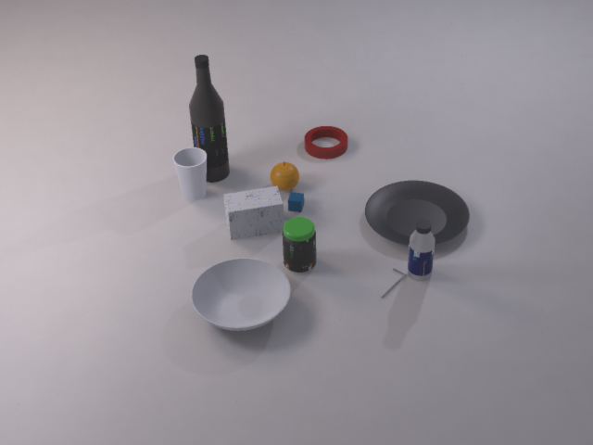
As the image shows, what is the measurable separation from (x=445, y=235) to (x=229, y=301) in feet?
1.560

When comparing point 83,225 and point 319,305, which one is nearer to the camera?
point 319,305

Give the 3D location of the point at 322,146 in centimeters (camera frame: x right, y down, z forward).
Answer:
(6.3, -18.3, 217.4)

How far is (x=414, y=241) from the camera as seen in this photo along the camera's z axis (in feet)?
5.760

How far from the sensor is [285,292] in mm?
1746

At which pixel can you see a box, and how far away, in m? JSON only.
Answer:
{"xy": [254, 212], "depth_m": 1.884}

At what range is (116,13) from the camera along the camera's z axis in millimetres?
2726

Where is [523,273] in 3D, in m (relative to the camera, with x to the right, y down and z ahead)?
(0.457, 0.101, 1.820)

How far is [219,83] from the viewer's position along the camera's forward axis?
7.882ft

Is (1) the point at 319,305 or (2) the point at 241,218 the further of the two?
(2) the point at 241,218

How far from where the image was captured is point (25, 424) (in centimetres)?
156.3

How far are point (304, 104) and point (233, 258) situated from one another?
0.598m

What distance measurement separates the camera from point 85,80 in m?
2.434

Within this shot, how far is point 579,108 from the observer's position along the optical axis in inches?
89.31

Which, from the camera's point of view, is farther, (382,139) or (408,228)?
(382,139)

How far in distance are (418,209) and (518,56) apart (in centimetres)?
73.7

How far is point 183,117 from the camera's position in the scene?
2.284 metres

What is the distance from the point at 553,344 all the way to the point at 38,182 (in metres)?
1.192

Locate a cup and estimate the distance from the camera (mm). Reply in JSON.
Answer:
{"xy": [191, 172], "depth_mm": 1963}
